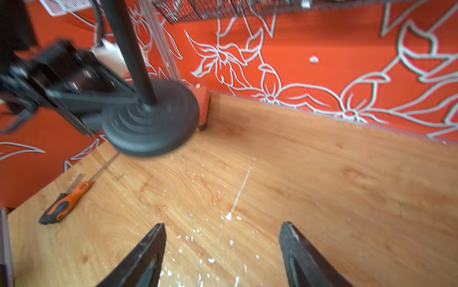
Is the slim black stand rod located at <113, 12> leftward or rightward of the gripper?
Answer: Left.
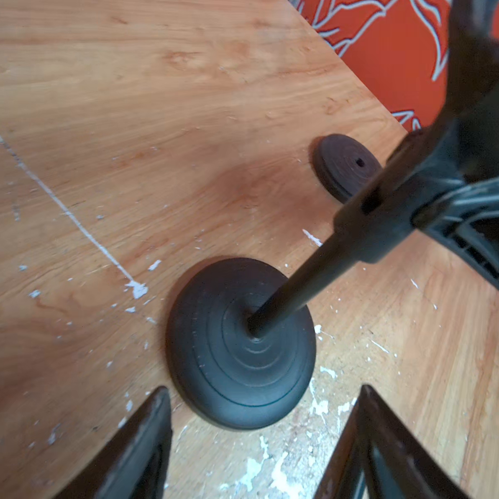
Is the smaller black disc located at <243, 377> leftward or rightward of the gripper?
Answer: Left.
